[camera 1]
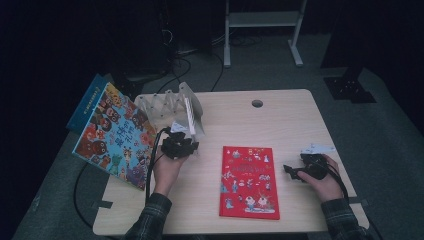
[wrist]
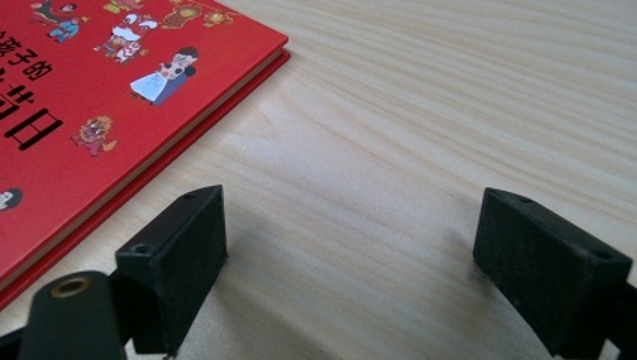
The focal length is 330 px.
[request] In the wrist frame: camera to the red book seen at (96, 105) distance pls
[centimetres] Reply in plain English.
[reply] Approximately 11.7 cm.
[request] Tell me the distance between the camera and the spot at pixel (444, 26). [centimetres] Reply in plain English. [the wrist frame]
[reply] Close to 15.6 cm.
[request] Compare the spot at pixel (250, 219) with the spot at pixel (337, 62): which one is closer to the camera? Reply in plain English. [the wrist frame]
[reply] The spot at pixel (250, 219) sits closer.
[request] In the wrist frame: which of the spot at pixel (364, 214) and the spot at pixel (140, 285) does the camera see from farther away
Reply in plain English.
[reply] The spot at pixel (364, 214) is deeper.
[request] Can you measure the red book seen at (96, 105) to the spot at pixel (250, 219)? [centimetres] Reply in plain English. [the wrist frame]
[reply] Roughly 7.1 cm.
